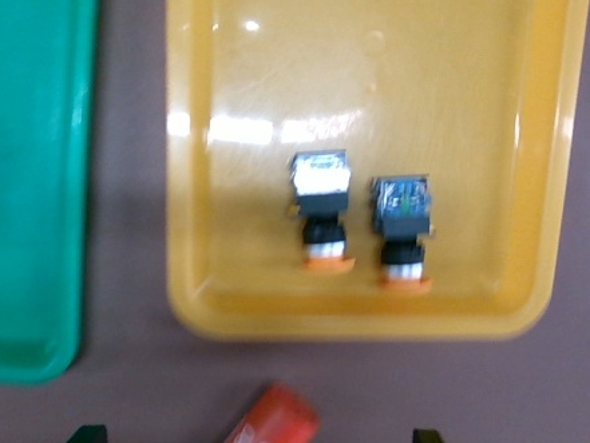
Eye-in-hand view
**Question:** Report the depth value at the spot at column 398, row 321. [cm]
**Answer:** 35.9

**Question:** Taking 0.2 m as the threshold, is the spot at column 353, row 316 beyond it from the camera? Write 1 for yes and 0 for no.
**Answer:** 1

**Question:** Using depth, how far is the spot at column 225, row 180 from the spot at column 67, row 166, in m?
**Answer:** 0.099

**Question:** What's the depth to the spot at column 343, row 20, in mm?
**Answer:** 353

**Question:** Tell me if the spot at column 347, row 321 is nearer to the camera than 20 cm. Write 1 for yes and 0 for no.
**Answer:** 0

